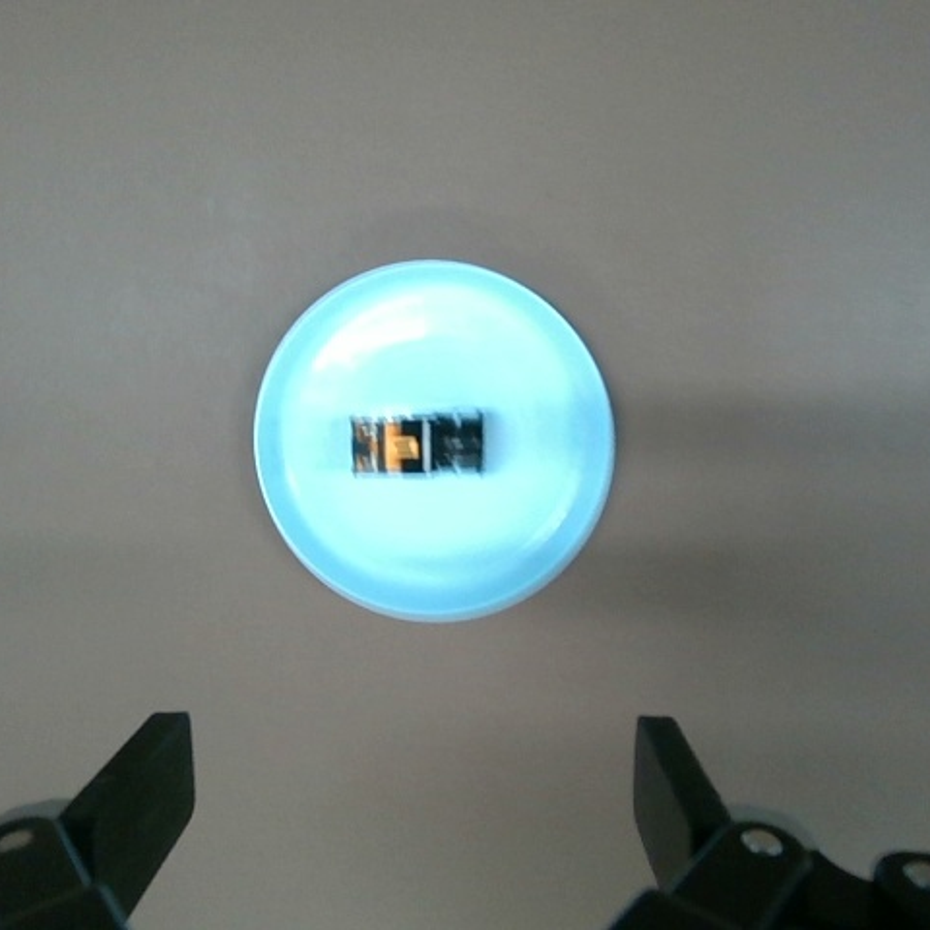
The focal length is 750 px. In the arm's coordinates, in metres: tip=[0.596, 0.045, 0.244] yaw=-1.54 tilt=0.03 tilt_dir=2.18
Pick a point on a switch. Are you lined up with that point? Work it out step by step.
Switch: pixel (413, 446)
Spot straight below the gripper: (455, 540)
Error right in the picture ≈ -0.018 m
Error up in the picture ≈ 0.053 m
Picture right, in the arm's axes = (cos(yaw), sin(yaw)) = (cos(-1.54), sin(-1.54)) = (0.031, -1.000)
Picture up, in the arm's axes = (-sin(yaw), cos(yaw)) = (1.000, 0.031)
Move = error right × picture right + error up × picture up = -0.018 × (0.031, -1.000) + 0.053 × (1.000, 0.031) = (0.052, 0.020) m
New position = tip + move = (0.596, 0.045) + (0.052, 0.020) = (0.648, 0.065) m
Length of the move = √(0.052² + 0.020²) = 0.056 m
Lined up (within 0.02 m)? 0.056 ≥ 0.02, so no
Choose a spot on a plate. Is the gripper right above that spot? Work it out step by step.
Plate: pixel (438, 562)
Spot straight below the gripper: (455, 540)
Error right in the picture ≈ -0.008 m
Error up in the picture ≈ -0.013 m
Picture right, in the arm's axes = (cos(yaw), sin(yaw)) = (cos(-1.54), sin(-1.54)) = (0.031, -1.000)
Picture up, in the arm's axes = (-sin(yaw), cos(yaw)) = (1.000, 0.031)
Move = error right × picture right + error up × picture up = -0.008 × (0.031, -1.000) + (-0.013) × (1.000, 0.031) = (-0.013, 0.008) m
New position = tip + move = (0.596, 0.045) + (-0.013, 0.008) = (0.583, 0.053) m
Length of the move = √((-0.013)² + 0.008²) = 0.015 m
Lined up (within 0.02 m)? 0.015 < 0.02, so yes
